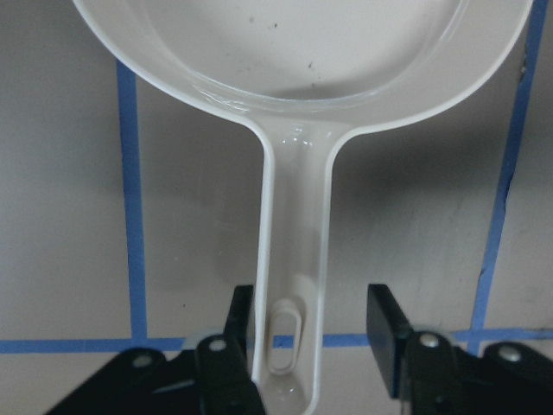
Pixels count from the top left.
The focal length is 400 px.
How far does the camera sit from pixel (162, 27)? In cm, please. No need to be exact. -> 21 centimetres
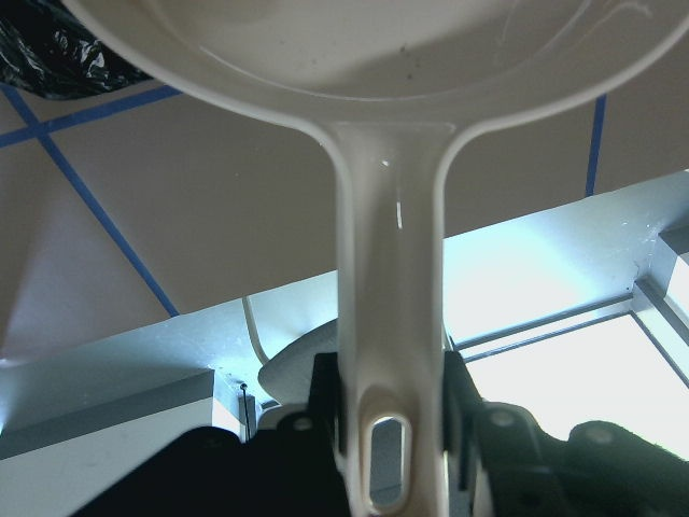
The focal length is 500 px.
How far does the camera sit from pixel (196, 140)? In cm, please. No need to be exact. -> 43 centimetres
